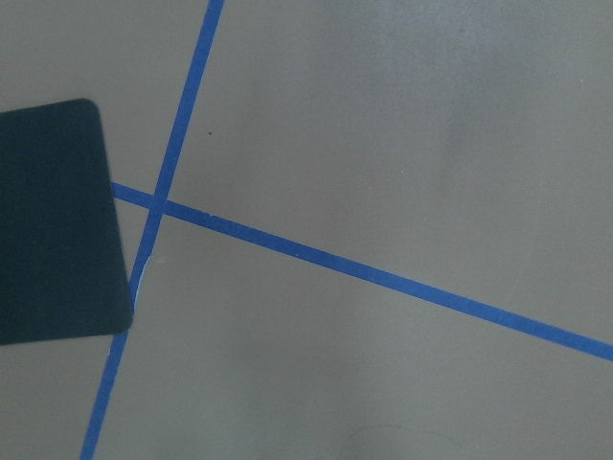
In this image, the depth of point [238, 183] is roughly 30cm.
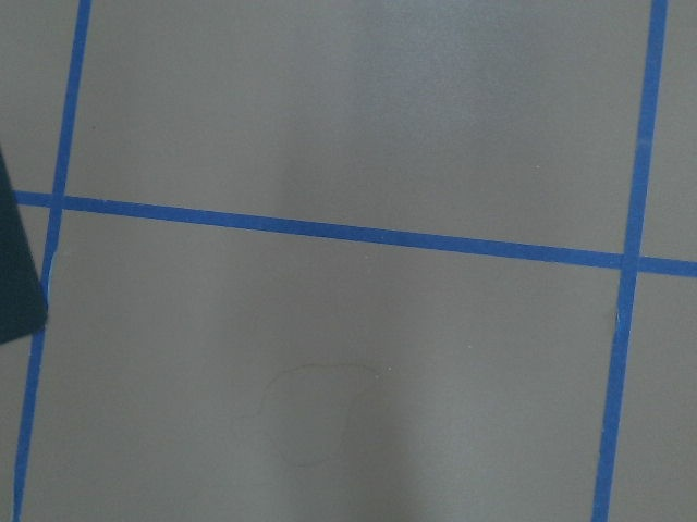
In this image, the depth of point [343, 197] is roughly 35cm.
